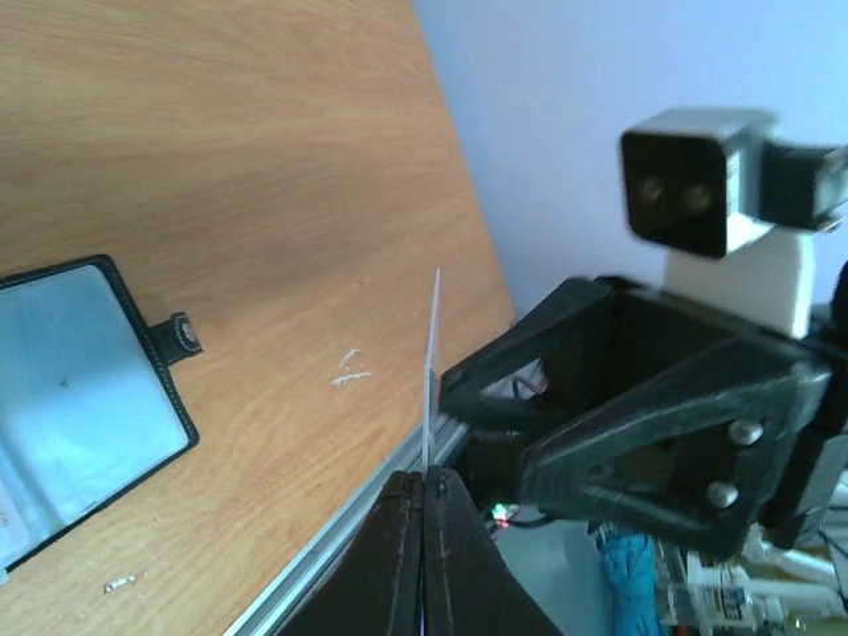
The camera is 0.246 m above the work surface.
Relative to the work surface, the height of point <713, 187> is 0.251 m.
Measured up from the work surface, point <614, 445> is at 0.214 m.
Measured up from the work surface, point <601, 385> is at 0.197 m.
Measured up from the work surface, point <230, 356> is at 0.000 m.
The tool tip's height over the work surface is 0.191 m.
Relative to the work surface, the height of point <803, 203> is 0.271 m.
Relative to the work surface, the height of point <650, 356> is 0.220 m.
